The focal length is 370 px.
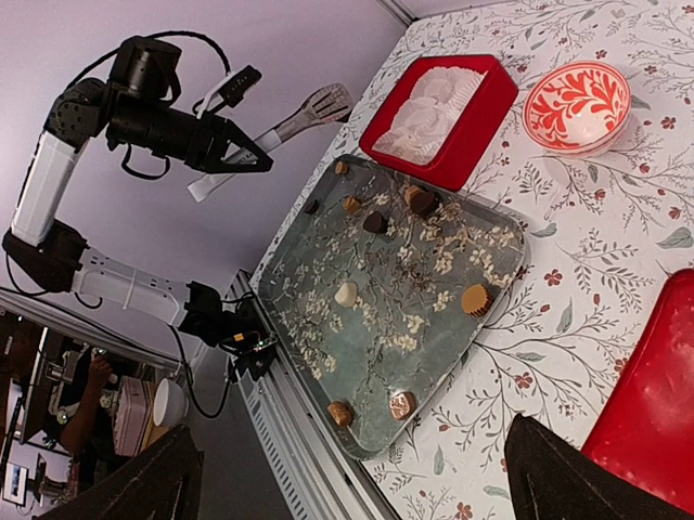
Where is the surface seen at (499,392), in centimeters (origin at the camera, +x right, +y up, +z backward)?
(13.4, -12.0, -29.7)

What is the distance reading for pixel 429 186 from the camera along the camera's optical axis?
0.450m

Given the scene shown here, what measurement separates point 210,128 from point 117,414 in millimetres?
890

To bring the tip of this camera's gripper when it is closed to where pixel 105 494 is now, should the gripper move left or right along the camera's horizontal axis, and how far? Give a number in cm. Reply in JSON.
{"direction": "left", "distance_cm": 5.2}

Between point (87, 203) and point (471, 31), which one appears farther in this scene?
point (87, 203)

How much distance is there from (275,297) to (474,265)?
0.389 meters

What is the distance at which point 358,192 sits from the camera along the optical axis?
58.6 cm

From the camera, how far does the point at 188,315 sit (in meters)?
0.552

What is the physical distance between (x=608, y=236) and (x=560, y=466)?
0.283 meters

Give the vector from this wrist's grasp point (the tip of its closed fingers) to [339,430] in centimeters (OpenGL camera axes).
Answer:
(-1.2, -14.6, -30.4)

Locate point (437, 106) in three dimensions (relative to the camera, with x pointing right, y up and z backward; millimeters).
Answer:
(127, 219, -492)

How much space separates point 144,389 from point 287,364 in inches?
24.32

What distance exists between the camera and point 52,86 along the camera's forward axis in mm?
492

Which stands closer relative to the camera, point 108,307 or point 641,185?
point 641,185

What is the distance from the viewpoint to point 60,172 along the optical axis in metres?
0.346

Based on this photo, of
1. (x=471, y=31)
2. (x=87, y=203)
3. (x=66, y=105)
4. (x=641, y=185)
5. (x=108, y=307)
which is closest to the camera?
(x=641, y=185)

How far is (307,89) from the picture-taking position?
29.19 inches

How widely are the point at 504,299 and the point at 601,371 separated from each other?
0.119 meters

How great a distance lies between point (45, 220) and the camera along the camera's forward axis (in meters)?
0.375

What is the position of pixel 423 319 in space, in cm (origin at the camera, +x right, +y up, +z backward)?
(8.0, -6.5, -38.9)

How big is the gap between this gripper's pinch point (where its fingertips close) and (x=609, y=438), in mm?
238

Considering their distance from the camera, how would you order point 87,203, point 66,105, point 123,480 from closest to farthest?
point 123,480 → point 66,105 → point 87,203

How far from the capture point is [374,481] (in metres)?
0.349

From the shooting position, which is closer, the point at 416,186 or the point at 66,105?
the point at 66,105

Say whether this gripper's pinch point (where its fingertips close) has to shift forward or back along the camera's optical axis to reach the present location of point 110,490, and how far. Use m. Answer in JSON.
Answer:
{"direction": "back", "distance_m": 0.038}

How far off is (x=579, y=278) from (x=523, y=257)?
0.060 metres

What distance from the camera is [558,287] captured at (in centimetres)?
29.4
